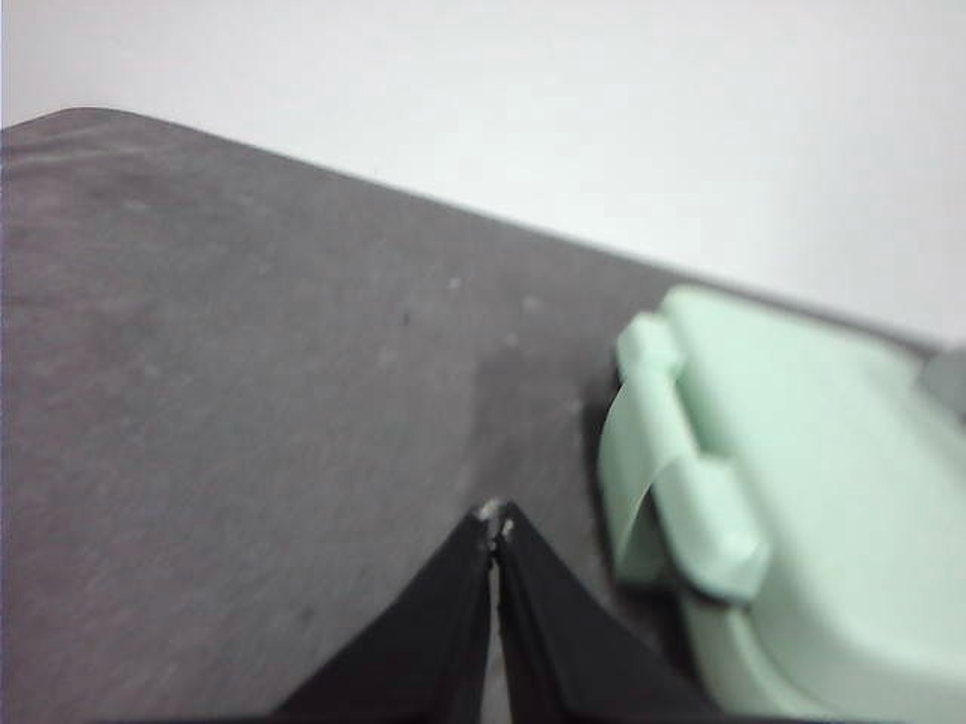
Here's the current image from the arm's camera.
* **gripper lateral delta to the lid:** 0.144 meters right
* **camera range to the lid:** 0.283 meters
